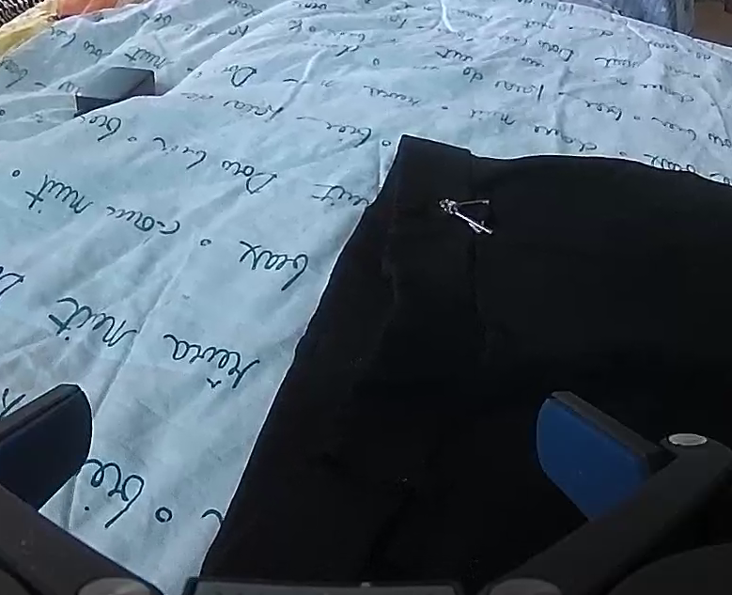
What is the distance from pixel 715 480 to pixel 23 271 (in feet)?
1.010

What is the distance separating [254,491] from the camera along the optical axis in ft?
0.729

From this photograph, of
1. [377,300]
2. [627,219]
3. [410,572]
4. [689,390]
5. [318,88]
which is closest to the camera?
[410,572]

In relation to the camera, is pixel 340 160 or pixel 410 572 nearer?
pixel 410 572

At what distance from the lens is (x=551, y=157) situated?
0.401 m

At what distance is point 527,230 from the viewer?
1.130 ft

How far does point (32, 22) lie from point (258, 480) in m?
0.701

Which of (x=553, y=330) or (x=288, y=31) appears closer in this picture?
(x=553, y=330)

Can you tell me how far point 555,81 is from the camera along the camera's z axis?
20.82 inches

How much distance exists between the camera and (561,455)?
128mm

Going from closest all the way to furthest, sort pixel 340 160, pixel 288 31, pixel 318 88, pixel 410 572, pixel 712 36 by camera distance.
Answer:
pixel 410 572 < pixel 340 160 < pixel 318 88 < pixel 288 31 < pixel 712 36

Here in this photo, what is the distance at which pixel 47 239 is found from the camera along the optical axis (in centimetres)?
32.7

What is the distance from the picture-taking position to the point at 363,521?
0.705 ft

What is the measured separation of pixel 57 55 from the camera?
0.564m

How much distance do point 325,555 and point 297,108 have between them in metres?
0.322

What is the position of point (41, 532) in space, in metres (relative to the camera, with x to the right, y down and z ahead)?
(-0.036, 0.027, 0.071)

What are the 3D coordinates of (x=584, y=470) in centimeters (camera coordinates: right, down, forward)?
(3.9, 3.1, 11.9)

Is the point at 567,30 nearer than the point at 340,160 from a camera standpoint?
No

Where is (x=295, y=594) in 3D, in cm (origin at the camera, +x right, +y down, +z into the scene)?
(-0.6, 2.9, 6.4)

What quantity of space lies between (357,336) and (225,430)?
0.066 m

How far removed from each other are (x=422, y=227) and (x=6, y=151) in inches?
9.56

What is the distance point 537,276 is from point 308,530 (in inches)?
6.49

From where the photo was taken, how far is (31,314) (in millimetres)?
287
